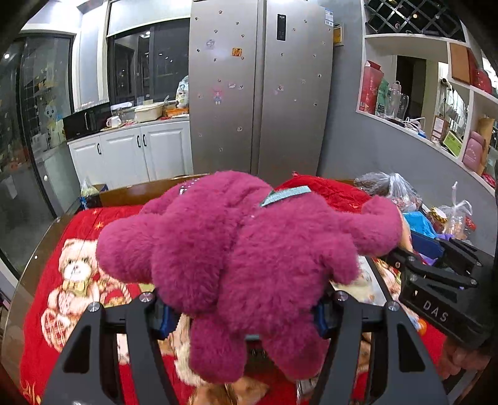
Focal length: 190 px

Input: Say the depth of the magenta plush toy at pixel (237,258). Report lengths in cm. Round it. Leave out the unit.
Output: 7
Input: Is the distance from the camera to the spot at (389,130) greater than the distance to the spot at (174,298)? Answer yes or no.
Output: Yes.
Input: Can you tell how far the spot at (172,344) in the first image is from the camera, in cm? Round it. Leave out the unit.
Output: 20
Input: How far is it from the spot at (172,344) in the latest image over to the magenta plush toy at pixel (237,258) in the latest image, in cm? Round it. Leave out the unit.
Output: 24
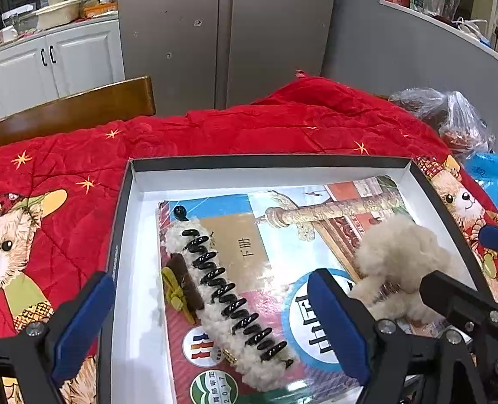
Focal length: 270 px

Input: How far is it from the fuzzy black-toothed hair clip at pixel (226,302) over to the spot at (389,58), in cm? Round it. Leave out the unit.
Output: 104
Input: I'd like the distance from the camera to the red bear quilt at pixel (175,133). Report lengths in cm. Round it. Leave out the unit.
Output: 30
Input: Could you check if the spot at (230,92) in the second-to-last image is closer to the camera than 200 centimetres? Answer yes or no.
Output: Yes.
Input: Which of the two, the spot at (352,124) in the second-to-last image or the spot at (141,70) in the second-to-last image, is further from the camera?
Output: spot at (141,70) in the second-to-last image
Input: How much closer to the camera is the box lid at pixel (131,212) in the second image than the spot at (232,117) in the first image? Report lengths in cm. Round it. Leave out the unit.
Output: 86
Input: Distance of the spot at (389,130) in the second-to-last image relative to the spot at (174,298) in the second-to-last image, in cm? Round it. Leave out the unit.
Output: 104
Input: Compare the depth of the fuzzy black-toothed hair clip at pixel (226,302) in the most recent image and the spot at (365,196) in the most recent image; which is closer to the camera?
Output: fuzzy black-toothed hair clip at pixel (226,302) in the most recent image
